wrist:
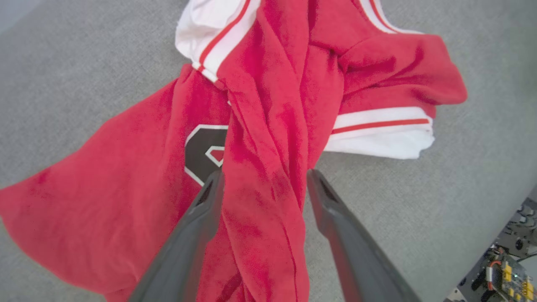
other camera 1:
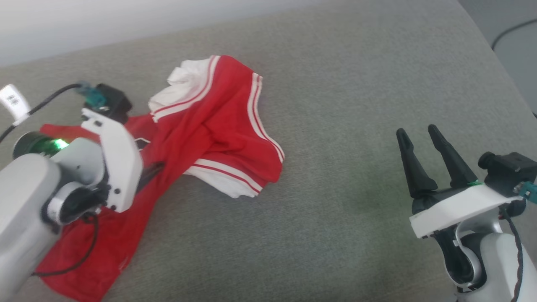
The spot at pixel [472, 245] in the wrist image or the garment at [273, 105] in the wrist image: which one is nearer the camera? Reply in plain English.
the garment at [273, 105] in the wrist image
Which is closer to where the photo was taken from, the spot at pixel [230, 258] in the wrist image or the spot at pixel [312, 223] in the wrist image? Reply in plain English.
The spot at pixel [230, 258] in the wrist image, by the look of it.
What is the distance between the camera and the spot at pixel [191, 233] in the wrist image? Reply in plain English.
That's 0.069 m.
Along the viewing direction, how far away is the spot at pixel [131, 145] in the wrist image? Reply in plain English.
Maybe 0.155 m.
